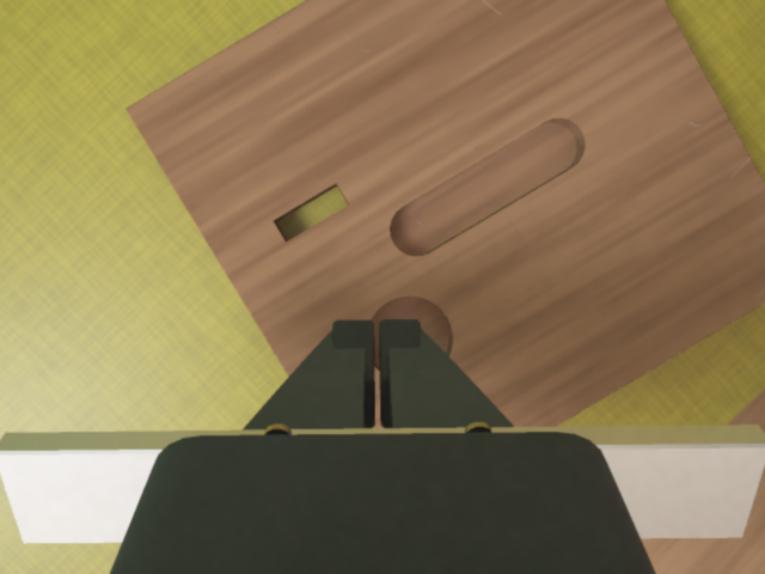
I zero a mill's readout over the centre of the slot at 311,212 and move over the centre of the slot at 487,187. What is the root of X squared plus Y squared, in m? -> 0.051
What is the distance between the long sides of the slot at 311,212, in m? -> 0.007
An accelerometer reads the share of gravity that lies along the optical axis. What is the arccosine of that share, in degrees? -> 5
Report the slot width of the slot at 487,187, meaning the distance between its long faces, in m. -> 0.015
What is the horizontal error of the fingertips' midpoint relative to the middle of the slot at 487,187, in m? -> 0.052
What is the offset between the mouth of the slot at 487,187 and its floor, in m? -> 0.007
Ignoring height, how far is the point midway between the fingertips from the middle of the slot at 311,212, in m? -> 0.037
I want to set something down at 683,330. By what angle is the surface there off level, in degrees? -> 0
